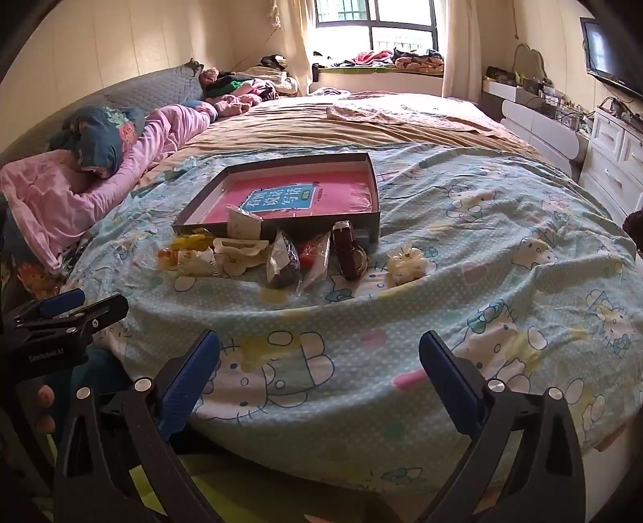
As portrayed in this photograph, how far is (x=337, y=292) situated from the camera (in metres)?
0.252

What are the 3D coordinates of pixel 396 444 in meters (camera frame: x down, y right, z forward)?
(0.134, 0.057, 0.142)

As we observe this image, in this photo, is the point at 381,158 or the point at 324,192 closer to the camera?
the point at 324,192

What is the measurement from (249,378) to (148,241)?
34.1cm

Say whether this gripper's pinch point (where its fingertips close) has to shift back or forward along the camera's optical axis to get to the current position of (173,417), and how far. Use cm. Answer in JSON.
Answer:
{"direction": "back", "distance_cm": 6.7}

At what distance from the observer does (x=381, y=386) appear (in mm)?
166

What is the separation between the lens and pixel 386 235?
1.045 feet

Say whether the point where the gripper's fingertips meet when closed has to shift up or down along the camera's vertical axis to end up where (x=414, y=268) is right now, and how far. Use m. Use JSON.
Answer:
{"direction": "up", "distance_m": 0.032}

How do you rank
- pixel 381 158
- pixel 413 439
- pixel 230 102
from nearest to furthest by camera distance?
pixel 413 439 < pixel 381 158 < pixel 230 102

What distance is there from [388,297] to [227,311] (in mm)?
159

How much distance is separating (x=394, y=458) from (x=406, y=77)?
10.243ft

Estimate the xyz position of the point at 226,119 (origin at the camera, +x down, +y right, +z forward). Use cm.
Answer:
(-94.0, -60.3, 131.5)

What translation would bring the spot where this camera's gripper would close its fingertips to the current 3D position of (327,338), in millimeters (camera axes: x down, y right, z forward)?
(29, 6, 81)

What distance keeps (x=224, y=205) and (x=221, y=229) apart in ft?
0.436

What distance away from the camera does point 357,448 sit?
0.147 meters

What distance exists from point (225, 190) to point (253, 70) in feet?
7.942

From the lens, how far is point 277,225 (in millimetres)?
306

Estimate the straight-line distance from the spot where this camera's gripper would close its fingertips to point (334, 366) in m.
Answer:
0.076

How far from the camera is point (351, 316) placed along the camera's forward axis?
215 millimetres

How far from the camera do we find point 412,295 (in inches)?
8.69

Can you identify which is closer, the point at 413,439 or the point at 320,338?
the point at 413,439

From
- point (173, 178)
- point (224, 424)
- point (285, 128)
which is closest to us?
point (224, 424)

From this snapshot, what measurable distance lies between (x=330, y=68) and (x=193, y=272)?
9.917 ft

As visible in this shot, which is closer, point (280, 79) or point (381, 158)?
point (381, 158)

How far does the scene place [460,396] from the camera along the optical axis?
6.8 centimetres

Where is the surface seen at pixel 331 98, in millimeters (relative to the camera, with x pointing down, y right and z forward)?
(-1043, 76, 1299)

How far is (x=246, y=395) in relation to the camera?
185 mm
